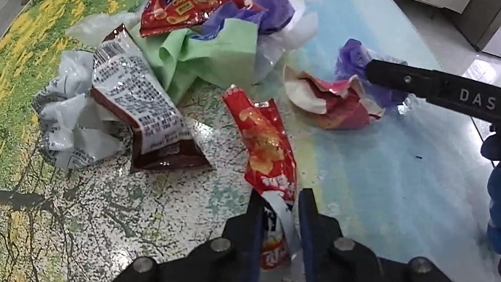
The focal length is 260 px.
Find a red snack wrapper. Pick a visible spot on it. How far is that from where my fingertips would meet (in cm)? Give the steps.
Where the fingertips would meet: at (282, 195), depth ≈ 13.1 cm
Red snack wrapper: at (270, 168), depth ≈ 10.8 cm
Forward = object depth − fingertip depth = 10.8 − 13.1 = -2.3 cm
Right of the fingertips ≈ -0.5 cm
Down from the fingertips ≈ -1.8 cm
Total distance = √(forward² + right² + down²) = √((-2.3)² + (-0.5)² + (-1.8)²) = 3.0 cm
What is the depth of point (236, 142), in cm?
15.6
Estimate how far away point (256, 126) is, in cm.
11.5
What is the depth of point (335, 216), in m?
0.14
